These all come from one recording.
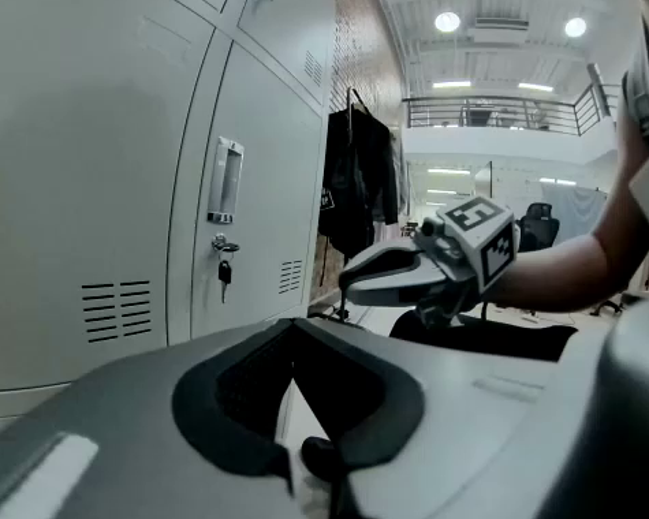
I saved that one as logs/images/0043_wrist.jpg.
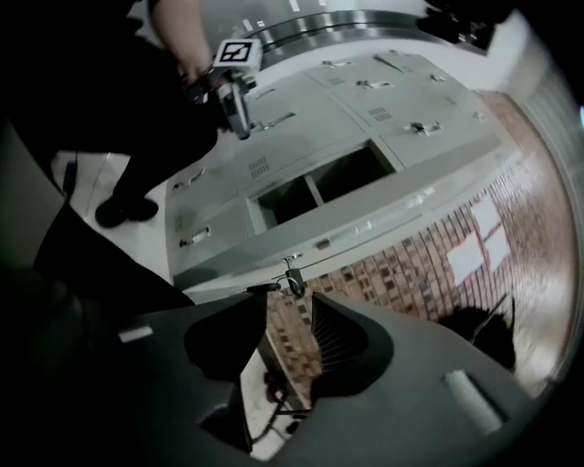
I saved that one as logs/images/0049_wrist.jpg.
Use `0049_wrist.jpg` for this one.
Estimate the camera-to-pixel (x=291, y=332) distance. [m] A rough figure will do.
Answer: 1.16 m
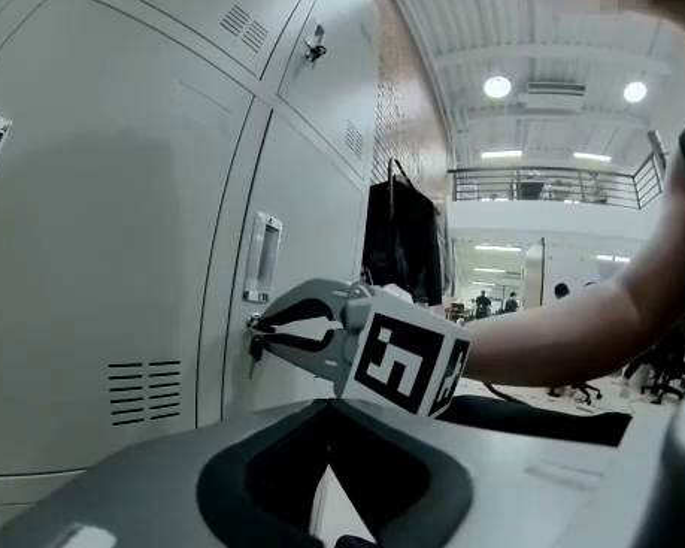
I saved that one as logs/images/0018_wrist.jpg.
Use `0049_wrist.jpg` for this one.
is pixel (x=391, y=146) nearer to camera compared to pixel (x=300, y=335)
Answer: yes
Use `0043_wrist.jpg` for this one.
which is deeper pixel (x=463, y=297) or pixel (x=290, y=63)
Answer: pixel (x=290, y=63)
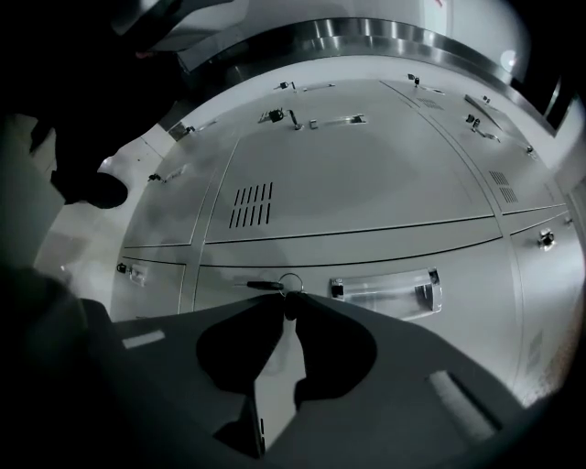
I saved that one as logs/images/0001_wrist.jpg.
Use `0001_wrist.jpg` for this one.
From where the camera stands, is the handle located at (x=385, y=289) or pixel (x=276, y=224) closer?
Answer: the handle located at (x=385, y=289)
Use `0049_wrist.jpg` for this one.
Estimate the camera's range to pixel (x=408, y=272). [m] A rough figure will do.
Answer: 0.94 m
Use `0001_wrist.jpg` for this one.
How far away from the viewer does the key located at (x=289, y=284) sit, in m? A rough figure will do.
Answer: 0.15 m
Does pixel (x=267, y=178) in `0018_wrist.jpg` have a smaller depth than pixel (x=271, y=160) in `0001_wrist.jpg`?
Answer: no
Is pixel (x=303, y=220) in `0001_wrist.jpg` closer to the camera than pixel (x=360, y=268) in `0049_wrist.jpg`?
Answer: yes
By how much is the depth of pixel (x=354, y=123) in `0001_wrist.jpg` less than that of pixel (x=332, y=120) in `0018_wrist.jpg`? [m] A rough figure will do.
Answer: 0.15 m
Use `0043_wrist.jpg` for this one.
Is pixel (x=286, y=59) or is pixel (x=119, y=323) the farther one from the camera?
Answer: pixel (x=286, y=59)
